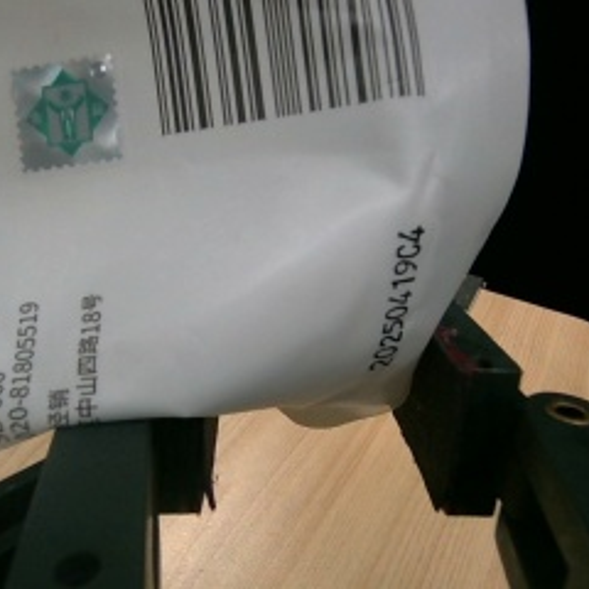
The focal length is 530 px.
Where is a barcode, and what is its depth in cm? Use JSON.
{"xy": [261, 60], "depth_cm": 6.0}
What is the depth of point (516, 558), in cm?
6.9
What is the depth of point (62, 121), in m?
0.061
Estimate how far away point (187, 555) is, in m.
0.195
